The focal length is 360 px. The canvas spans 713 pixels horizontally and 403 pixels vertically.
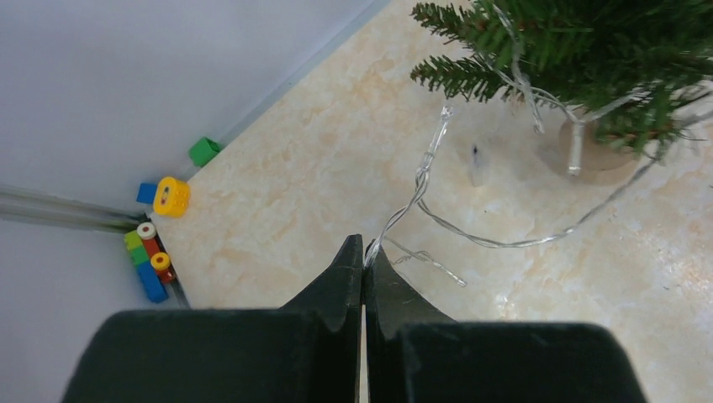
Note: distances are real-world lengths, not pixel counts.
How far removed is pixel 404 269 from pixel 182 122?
406 millimetres

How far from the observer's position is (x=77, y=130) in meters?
0.471

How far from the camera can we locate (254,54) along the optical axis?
545 mm

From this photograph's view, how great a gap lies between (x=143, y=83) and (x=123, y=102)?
1.52 inches

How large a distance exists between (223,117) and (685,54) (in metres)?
0.588

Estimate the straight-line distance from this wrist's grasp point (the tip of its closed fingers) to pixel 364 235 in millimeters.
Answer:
352

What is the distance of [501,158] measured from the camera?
1.522 ft

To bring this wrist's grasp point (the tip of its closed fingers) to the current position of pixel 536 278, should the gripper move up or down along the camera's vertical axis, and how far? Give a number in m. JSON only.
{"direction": "down", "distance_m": 0.071}

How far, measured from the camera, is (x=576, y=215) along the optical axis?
424 millimetres

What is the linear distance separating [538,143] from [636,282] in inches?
7.45

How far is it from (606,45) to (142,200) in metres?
0.648

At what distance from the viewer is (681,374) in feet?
1.197

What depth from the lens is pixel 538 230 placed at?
1.421 ft

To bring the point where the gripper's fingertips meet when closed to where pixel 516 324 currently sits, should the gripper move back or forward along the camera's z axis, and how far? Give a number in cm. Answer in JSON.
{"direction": "back", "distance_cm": 11.5}

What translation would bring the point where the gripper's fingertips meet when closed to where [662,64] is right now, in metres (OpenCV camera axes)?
(0.128, -0.078, 0.005)

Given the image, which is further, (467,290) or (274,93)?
(274,93)

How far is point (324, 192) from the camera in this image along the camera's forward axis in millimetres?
531

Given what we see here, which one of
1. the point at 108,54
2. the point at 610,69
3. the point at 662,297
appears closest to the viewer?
the point at 610,69

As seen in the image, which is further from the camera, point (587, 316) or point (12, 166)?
point (12, 166)

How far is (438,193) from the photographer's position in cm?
48.0

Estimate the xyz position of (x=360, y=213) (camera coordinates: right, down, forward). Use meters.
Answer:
(-0.003, 0.017, 0.508)

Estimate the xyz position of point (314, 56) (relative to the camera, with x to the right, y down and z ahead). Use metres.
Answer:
(-0.080, -0.239, 0.597)

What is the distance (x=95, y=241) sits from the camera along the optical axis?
22.47 inches

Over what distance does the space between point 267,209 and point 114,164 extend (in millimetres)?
240

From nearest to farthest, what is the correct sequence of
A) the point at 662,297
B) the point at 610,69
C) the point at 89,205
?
the point at 610,69
the point at 662,297
the point at 89,205

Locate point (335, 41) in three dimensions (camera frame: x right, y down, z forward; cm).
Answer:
(-4.3, -26.1, 58.9)

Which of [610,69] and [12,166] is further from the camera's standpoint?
[12,166]
